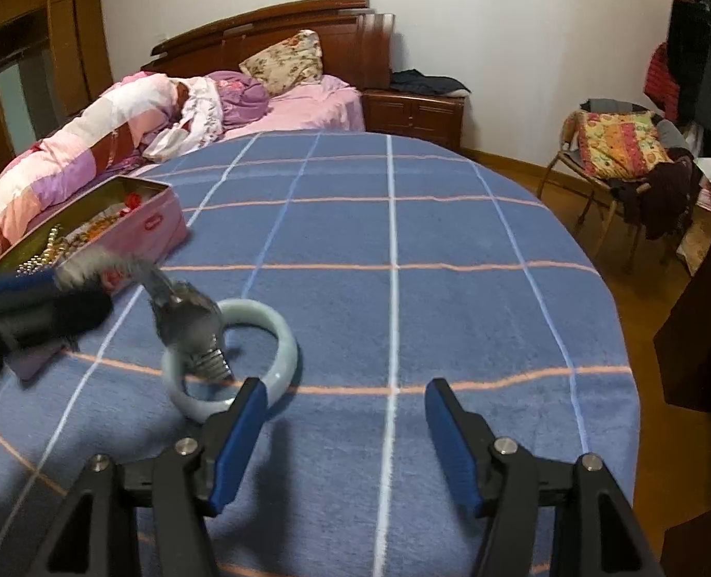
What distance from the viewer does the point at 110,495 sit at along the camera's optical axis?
46 millimetres

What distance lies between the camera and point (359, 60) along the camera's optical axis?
1413 mm

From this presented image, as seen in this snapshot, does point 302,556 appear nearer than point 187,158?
Yes

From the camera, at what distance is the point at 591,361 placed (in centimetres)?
13.2

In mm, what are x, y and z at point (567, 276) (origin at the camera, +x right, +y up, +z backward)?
(148, 10, -185)

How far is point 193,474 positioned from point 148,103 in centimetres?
115.7

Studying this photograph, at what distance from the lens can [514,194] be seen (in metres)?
0.267

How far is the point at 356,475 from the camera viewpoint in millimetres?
111

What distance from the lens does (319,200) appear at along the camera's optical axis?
0.885ft

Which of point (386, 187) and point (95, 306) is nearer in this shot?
point (95, 306)

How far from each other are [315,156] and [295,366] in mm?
270

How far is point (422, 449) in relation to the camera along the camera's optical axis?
11.8cm

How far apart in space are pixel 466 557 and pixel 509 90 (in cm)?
210.9

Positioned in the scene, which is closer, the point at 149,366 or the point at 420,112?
the point at 149,366

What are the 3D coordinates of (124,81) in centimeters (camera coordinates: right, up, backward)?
(-78.1, 73.7, -69.8)

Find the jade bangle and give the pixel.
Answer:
(232, 359)

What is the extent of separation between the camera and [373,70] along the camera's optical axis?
1.431m

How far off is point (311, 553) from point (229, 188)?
317 millimetres
